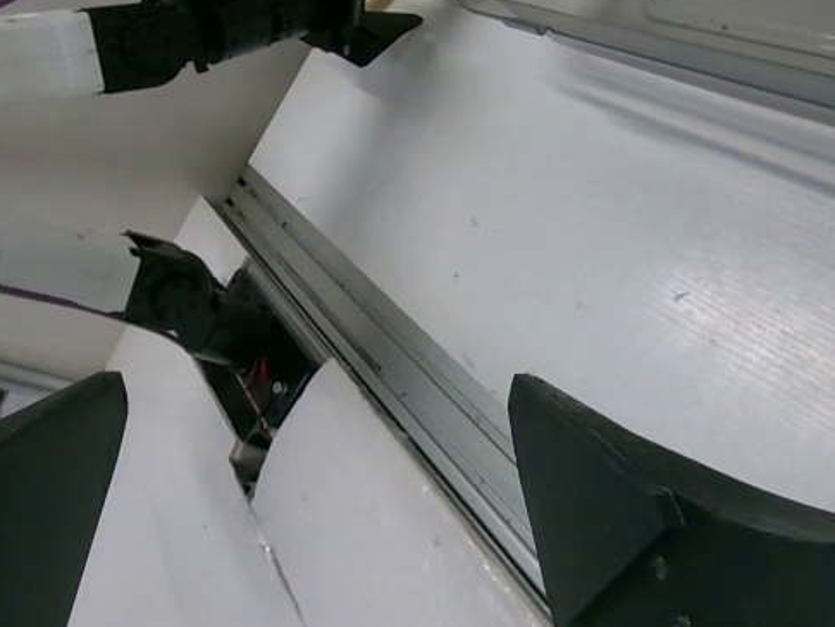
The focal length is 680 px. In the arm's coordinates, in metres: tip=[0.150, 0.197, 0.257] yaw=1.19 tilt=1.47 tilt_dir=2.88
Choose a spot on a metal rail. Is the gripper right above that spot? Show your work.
Metal rail: pixel (377, 357)
Going straight down, the gripper lands at: (755, 539)
Offset right in the image ≈ -0.226 m
Offset up in the image ≈ 0.168 m
Image right, in the arm's axes = (cos(yaw), sin(yaw)) = (cos(1.19), sin(1.19)) = (0.372, 0.928)
Image up, in the arm's axes = (-sin(yaw), cos(yaw)) = (-0.928, 0.372)
Move = offset right * image right + offset up * image up = -0.226 * (0.372, 0.928) + 0.168 * (-0.928, 0.372) = (-0.240, -0.147) m
New position = tip + move = (0.150, 0.197) + (-0.240, -0.147) = (-0.090, 0.050) m
Length of the move = sqrt((-0.240)^2 + (-0.147)^2) = 0.281 m
Lined up (within 0.02 m)? 0.281 >= 0.02, so no
